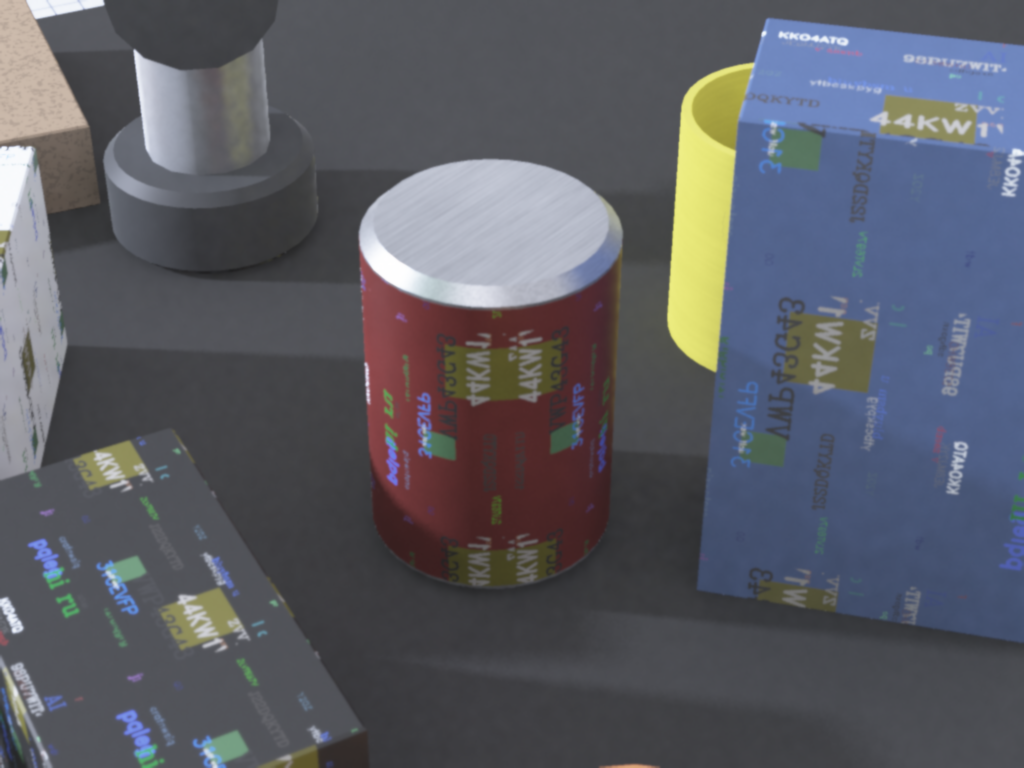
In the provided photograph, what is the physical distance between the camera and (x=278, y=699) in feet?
1.441

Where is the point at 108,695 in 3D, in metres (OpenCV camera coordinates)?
(-0.091, 0.071, 0.440)

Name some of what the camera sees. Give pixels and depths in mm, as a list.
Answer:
- can (490, 369): 529 mm

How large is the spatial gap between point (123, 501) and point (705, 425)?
0.225 m

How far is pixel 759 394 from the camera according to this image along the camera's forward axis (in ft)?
1.755

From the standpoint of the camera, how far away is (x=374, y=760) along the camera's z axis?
0.530 metres

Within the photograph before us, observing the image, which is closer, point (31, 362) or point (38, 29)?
point (31, 362)

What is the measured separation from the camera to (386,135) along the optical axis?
0.800 m

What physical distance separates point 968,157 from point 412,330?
154mm

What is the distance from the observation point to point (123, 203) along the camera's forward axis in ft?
2.327

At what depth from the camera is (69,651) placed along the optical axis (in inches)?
17.76

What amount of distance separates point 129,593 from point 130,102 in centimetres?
39.8

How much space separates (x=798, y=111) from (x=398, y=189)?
0.410 ft

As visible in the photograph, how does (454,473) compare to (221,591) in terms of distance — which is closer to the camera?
(221,591)

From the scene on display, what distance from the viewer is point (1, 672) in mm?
451

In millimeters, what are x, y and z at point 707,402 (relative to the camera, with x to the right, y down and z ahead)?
(66, 6, 658)

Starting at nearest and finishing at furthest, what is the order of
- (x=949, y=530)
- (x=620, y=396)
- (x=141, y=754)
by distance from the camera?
(x=141, y=754), (x=949, y=530), (x=620, y=396)

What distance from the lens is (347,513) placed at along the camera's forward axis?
61.1cm
